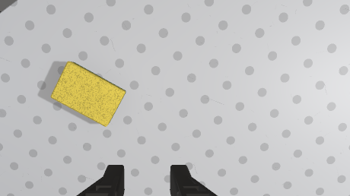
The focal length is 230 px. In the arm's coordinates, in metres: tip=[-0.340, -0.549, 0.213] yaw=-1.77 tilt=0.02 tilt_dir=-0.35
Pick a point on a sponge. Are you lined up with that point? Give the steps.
Sponge: at (88, 94)
Spot straight below the gripper: (146, 114)
Gap right in the image: about -0.082 m
Gap up in the image: about 0.034 m
Image right, in the arm's axes = (cos(yaw), sin(yaw)) = (cos(-1.77), sin(-1.77)) = (-0.198, -0.980)
Image up, in the arm's axes = (-sin(yaw), cos(yaw)) = (0.980, -0.198)
Move = gap right * image right + gap up * image up = -0.082 * (-0.198, -0.980) + 0.034 * (0.980, -0.198) = (0.050, 0.074) m
New position = tip + move = (-0.340, -0.549) + (0.050, 0.074) = (-0.290, -0.475) m
Length of the move = sqrt(0.050^2 + 0.074^2) = 0.089 m
Lined up (within 0.02 m)? 0.089 >= 0.02, so no
